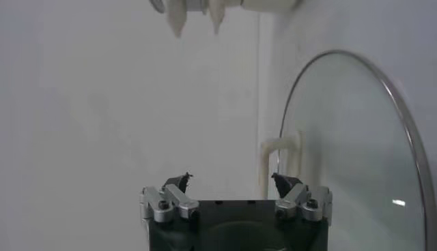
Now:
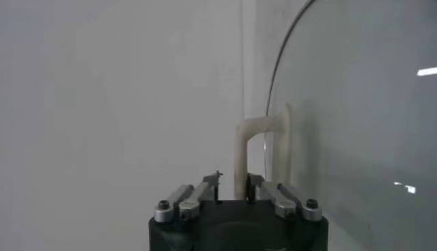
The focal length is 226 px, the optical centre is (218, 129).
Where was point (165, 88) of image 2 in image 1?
[189, 108]
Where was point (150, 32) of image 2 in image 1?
[178, 60]
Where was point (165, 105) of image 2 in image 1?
[188, 123]
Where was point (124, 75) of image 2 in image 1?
[155, 96]
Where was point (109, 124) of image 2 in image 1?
[140, 138]
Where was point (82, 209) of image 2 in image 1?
[112, 211]
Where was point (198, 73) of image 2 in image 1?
[217, 96]
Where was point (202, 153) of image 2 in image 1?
[218, 166]
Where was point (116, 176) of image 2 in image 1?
[143, 183]
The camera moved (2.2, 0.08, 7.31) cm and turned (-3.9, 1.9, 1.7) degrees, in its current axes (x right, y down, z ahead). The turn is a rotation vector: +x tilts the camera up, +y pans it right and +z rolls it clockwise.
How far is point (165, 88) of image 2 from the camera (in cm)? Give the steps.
Match in image 1: (189, 108)
Lens distortion: small
Without the rotation = (189, 108) rotated by (3.9, -1.9, -1.7) degrees = (180, 93)
Shift in x = 180 - 165 = 15 px
Pixels from centre = 180 - 218 = -38 px
Depth = (focal length · move right - pixels from centre · move ahead) / shift = (226 · 2.2 - (-38) · 7.31) / 15 = (497.2 - (-277.78)) / 15 = 774.98 / 15 = 51.7 cm
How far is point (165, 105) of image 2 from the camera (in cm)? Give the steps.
Match in image 1: (188, 123)
Lens distortion: small
Without the rotation = (188, 123) rotated by (3.9, -1.9, -1.7) degrees = (180, 109)
Shift in x = 180 - 165 = 15 px
Pixels from centre = 180 - 218 = -38 px
Depth = (focal length · move right - pixels from centre · move ahead) / shift = (226 · 2.2 - (-38) · 7.31) / 15 = (497.2 - (-277.78)) / 15 = 774.98 / 15 = 51.7 cm
